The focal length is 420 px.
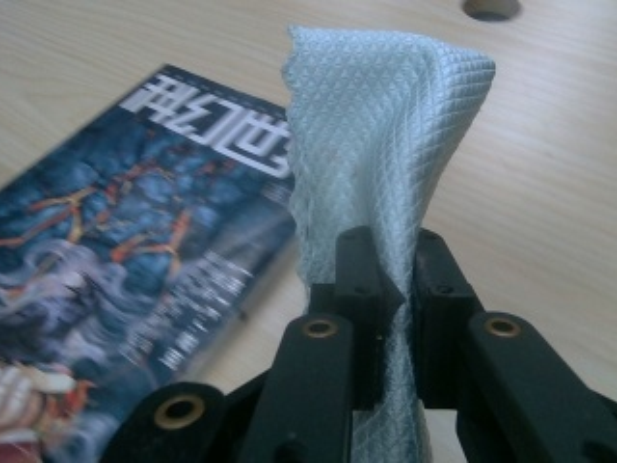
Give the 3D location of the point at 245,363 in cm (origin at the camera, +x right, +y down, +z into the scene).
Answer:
(-2.8, 6.1, 19.7)

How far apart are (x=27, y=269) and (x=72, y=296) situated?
0.114 ft

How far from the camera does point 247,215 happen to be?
9.19 inches

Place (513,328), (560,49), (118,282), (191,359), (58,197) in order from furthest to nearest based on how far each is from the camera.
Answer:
1. (560,49)
2. (58,197)
3. (118,282)
4. (191,359)
5. (513,328)

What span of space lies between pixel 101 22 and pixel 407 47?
1.252 feet

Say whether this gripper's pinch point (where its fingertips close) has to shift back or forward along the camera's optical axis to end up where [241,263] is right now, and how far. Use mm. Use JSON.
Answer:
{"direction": "forward", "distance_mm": 106}

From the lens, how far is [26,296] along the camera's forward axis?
223 millimetres

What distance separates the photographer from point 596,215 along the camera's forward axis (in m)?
0.215

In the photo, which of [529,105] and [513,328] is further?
[529,105]

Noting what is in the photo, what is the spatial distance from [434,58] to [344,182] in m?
0.037

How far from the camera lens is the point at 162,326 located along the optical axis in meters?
0.203

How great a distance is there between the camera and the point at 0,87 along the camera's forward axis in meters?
0.347

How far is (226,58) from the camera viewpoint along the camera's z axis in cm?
33.6

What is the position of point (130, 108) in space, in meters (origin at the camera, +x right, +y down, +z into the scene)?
(-0.121, -0.084, 0.299)

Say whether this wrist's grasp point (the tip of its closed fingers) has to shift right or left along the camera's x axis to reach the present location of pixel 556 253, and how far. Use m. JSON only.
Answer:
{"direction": "right", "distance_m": 0.109}

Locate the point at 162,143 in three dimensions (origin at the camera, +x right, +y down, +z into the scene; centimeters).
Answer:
(-9.1, -5.5, 27.3)

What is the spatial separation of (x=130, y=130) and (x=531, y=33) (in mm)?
306

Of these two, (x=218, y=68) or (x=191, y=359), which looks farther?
(x=218, y=68)

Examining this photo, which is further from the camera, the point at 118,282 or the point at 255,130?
the point at 255,130

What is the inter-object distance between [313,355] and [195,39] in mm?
356

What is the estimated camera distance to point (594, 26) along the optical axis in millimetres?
310

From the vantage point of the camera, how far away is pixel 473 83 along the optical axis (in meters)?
0.093

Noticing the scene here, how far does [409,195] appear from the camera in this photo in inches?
3.45

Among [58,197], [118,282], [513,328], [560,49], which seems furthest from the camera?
[560,49]

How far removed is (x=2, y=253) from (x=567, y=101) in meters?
0.354

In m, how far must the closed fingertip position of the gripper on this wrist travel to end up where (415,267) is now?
0.028

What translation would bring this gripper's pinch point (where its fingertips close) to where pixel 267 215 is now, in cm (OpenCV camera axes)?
(-4.1, -1.5, 12.1)
